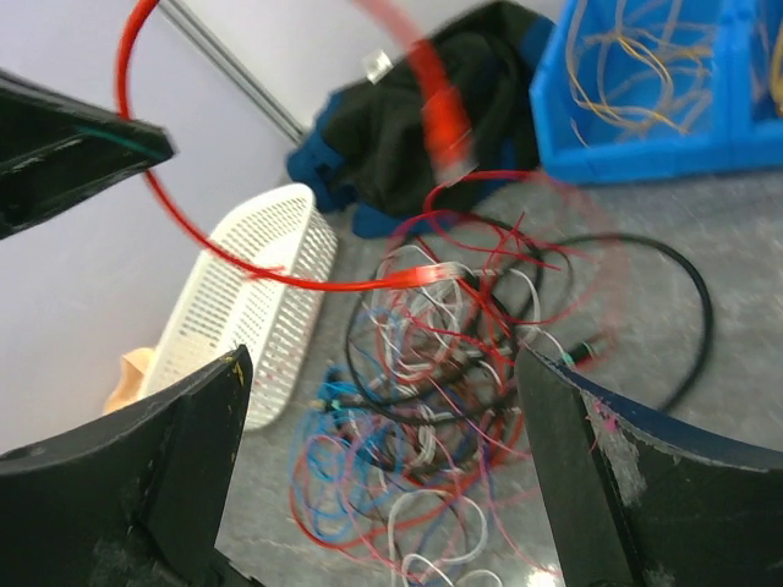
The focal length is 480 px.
For alignment with the blue bin at (735,127), would you move the gripper left or right? Reply in plain English.
Right!
How far in the gripper's pointing direction does the blue bin at (735,127) lie beyond the fingertips? Reply in plain English.
24.1 cm more.
